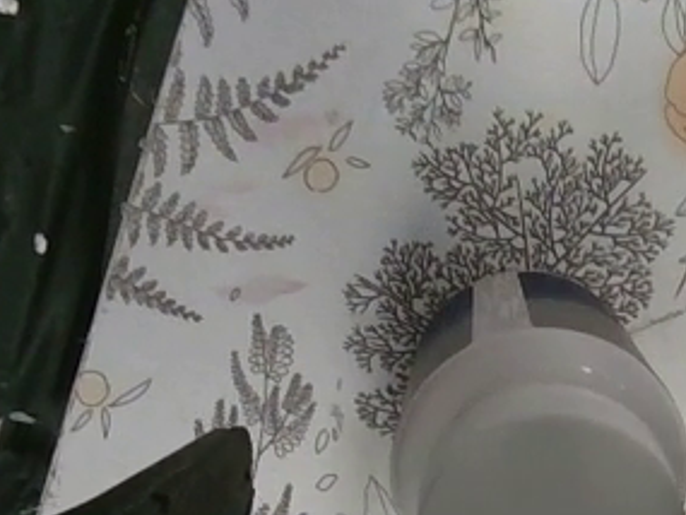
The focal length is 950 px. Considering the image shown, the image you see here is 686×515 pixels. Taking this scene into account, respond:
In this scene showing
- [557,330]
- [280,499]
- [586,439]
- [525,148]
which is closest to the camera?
[586,439]

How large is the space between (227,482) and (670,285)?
4.58 inches

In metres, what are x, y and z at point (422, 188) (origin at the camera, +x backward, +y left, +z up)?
(-0.211, -0.018, 0.015)

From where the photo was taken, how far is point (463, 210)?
21.0 centimetres

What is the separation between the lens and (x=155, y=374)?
0.23 m

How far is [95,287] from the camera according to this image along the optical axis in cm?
22.7

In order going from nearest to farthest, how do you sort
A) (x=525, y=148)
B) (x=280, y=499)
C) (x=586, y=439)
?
(x=586, y=439)
(x=525, y=148)
(x=280, y=499)

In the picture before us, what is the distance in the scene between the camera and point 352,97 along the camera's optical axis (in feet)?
0.69

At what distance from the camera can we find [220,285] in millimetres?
220

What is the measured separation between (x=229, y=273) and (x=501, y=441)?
10.6cm

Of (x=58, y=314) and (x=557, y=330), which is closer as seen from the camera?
(x=557, y=330)

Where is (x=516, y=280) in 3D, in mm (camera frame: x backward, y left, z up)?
(-196, -36, -5)

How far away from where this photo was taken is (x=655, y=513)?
125mm

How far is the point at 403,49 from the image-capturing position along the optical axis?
20.7cm

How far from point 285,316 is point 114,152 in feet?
0.17

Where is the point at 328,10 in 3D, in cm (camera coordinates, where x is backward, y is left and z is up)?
(-20.8, 0.2, 5.2)

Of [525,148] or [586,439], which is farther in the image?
[525,148]

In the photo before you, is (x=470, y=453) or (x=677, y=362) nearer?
(x=470, y=453)

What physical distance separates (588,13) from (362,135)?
0.06m

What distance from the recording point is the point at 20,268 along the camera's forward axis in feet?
0.75

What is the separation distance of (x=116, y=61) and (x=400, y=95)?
6.2 cm

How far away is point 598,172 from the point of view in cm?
20.5

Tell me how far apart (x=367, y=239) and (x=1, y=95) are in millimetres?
86
